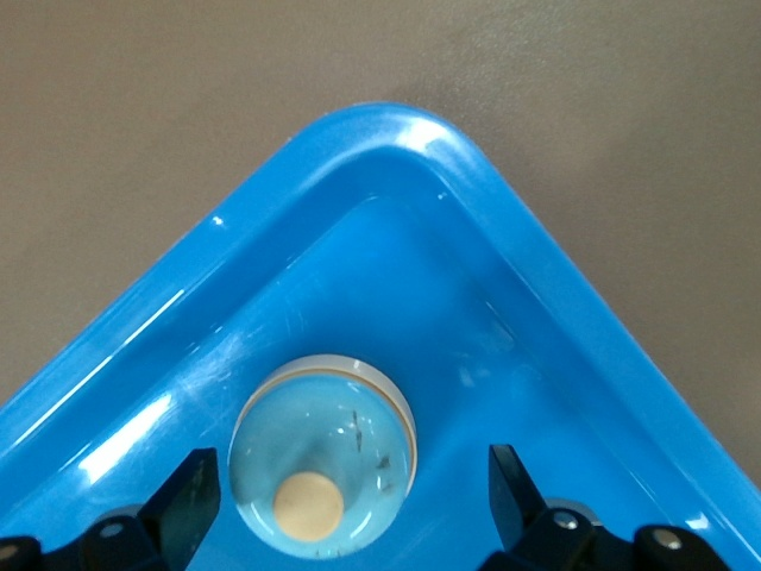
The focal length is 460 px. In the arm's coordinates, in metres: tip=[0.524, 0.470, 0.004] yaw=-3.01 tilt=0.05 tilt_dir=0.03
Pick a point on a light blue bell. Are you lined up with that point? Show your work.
Light blue bell: pixel (324, 450)
Going straight down, the gripper lands at: (352, 454)
Offset right in the image ≈ -0.005 m
Offset up in the image ≈ 0.017 m
Image right, in the arm's axes = (cos(yaw), sin(yaw)) = (cos(-3.01), sin(-3.01)) = (-0.991, -0.131)
Image up, in the arm's axes = (-sin(yaw), cos(yaw)) = (0.131, -0.991)
Move = offset right × image right + offset up × image up = -0.005 × (-0.991, -0.131) + 0.017 × (0.131, -0.991) = (0.007, -0.016) m
Target = tip + move = (0.524, 0.470) + (0.007, -0.016) = (0.531, 0.454) m
Distance to move = √(0.007² + (-0.016)²) = 0.017 m
Lined up (within 0.02 m)? 0.017 < 0.02, so yes
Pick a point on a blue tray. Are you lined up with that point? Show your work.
Blue tray: pixel (392, 155)
Going straight down, the gripper lands at: (352, 454)
Offset right in the image ≈ 0.016 m
Offset up in the image ≈ 0.100 m
Image right, in the arm's axes = (cos(yaw), sin(yaw)) = (cos(-3.01), sin(-3.01)) = (-0.991, -0.131)
Image up, in the arm's axes = (-sin(yaw), cos(yaw)) = (0.131, -0.991)
Move = offset right × image right + offset up × image up = 0.016 × (-0.991, -0.131) + 0.100 × (0.131, -0.991) = (-0.003, -0.101) m
Target = tip + move = (0.524, 0.470) + (-0.003, -0.101) = (0.521, 0.369) m
Distance to move = √((-0.003)² + (-0.101)²) = 0.101 m
Lined up (within 0.02 m)? 0.101 ≥ 0.02, so no
